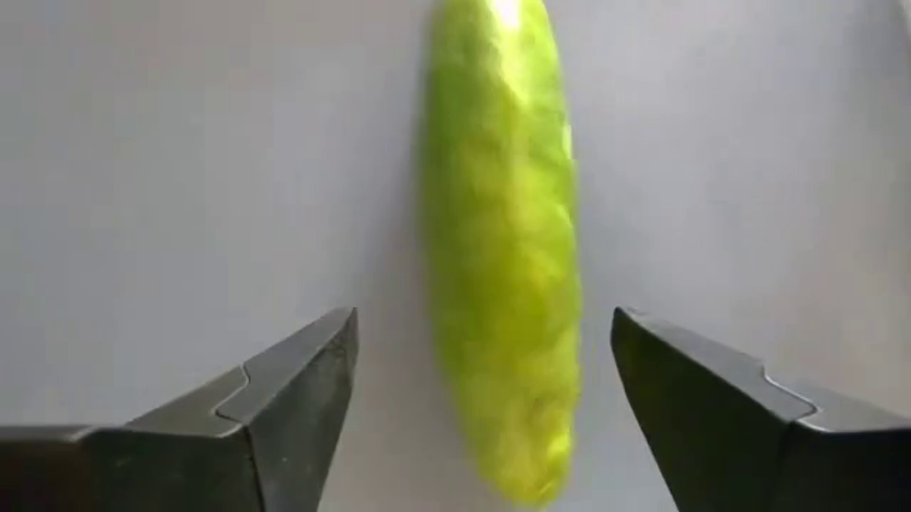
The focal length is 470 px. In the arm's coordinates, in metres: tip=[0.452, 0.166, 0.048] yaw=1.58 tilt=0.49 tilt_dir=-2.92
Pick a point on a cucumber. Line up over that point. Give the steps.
Cucumber: at (501, 242)
Where the gripper would land: (499, 332)
Error right in the picture ≈ 0.000 m
Error up in the picture ≈ 0.023 m
Picture right, in the arm's axes = (cos(yaw), sin(yaw)) = (cos(1.58), sin(1.58)) = (-0.009, 1.000)
Picture up, in the arm's axes = (-sin(yaw), cos(yaw)) = (-1.000, -0.009)
Move = error right × picture right + error up × picture up = 0.000 × (-0.009, 1.000) + 0.023 × (-1.000, -0.009) = (-0.023, 0.000) m
New position = tip + move = (0.452, 0.166) + (-0.023, 0.000) = (0.429, 0.166) m
Length of the move = √((-0.023)² + 0.000²) = 0.023 m
Lined up to begin with (within 0.02 m)? 0.023 ≥ 0.02, so no
